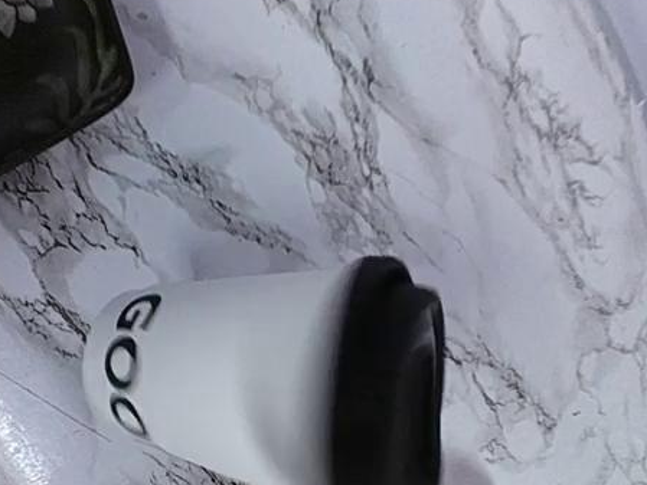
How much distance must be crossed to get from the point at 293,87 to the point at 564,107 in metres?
0.177

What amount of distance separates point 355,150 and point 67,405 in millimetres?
201

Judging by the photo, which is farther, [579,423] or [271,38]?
[579,423]

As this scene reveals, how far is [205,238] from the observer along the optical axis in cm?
23.9

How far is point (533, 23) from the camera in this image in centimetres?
28.5

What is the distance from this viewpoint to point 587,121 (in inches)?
11.67

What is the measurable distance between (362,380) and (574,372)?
24.4 centimetres

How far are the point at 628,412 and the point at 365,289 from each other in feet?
1.031

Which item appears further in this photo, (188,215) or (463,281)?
(463,281)

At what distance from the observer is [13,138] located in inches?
7.76

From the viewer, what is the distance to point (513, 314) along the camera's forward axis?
28.4 cm

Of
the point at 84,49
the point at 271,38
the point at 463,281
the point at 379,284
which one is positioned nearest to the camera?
the point at 379,284

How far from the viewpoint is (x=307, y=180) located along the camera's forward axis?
25.1 centimetres

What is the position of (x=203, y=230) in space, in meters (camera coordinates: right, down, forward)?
(-0.058, -0.006, 0.239)

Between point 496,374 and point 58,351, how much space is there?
0.248 meters

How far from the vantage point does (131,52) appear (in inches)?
8.96

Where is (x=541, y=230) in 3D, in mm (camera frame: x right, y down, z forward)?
(134, -8, 287)

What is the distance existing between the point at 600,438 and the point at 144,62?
1.261 feet

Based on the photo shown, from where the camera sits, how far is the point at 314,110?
0.251 metres

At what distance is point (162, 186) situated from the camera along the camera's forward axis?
0.233 meters

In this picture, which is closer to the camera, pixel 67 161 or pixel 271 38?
pixel 67 161

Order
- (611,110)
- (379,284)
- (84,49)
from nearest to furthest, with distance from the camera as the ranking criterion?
(379,284), (84,49), (611,110)

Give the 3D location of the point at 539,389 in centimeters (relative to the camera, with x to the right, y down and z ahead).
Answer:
(14.1, 9.2, 29.2)
